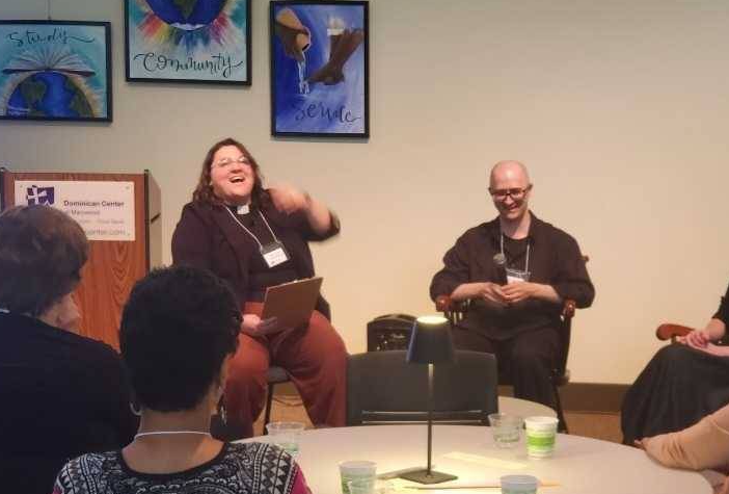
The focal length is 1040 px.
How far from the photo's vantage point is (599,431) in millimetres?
5503

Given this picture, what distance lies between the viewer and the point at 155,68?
20.2 ft

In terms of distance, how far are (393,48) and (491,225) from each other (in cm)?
148

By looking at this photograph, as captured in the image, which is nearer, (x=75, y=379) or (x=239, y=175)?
(x=75, y=379)

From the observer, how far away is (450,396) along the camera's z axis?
3.35 metres

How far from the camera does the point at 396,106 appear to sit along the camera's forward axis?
6.08m

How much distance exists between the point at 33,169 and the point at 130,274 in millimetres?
1457

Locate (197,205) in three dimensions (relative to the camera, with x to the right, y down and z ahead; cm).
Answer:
(-73, -18, 462)

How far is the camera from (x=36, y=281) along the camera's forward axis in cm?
246

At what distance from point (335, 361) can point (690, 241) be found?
2587 millimetres

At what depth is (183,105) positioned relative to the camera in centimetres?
619

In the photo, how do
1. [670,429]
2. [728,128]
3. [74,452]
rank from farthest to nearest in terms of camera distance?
[728,128] → [670,429] → [74,452]

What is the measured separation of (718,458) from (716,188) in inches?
148

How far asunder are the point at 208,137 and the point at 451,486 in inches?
164

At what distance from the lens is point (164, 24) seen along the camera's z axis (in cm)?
614

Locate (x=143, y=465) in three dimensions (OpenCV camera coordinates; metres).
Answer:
(-0.34, 0.34, 1.62)

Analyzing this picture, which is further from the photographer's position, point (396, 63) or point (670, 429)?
point (396, 63)

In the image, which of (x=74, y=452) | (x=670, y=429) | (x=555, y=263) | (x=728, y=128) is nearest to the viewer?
(x=74, y=452)

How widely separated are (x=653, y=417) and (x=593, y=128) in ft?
7.35

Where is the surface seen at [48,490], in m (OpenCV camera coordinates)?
(-0.66, 0.51, 2.22)

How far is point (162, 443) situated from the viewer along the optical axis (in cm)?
165

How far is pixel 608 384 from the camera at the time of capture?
6.06 meters

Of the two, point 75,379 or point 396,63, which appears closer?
point 75,379
